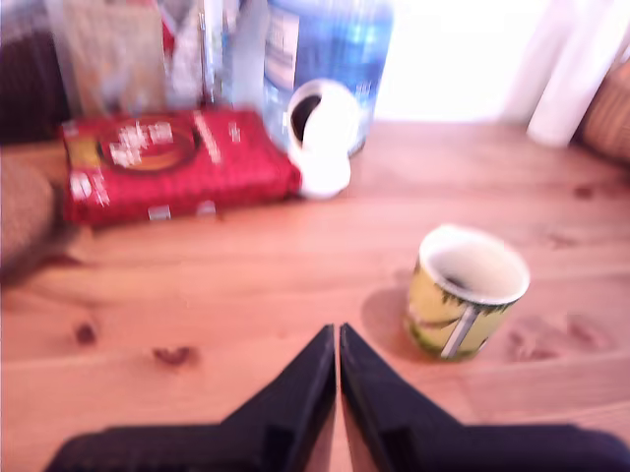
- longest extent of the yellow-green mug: 10.8cm
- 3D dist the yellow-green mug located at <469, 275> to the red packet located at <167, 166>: 31.0cm
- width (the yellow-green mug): 7.5cm
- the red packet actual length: 21.5cm
